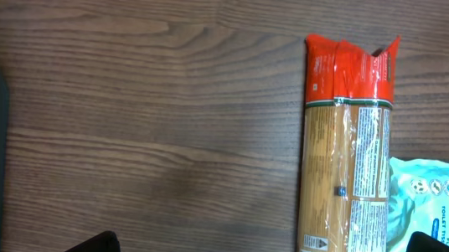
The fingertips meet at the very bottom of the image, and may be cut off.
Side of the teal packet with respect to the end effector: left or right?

Right

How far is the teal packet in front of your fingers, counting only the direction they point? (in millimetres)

Approximately 129 millimetres

